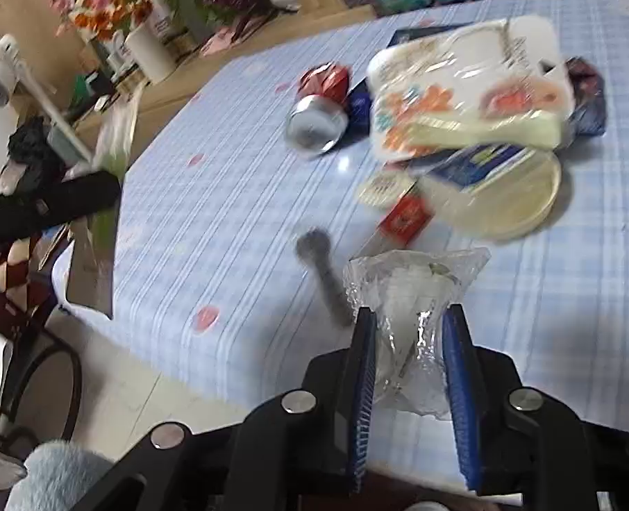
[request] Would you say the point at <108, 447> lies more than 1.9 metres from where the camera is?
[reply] no
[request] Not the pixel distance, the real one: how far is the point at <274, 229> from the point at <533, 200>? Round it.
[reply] around 0.22 metres
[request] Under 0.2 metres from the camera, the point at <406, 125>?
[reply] no
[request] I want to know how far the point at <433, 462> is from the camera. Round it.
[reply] around 0.20 metres
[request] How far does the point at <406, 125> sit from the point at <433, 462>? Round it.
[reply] around 0.24 metres
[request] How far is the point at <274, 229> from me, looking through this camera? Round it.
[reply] around 0.38 metres
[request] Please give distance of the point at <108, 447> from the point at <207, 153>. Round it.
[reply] around 0.93 metres
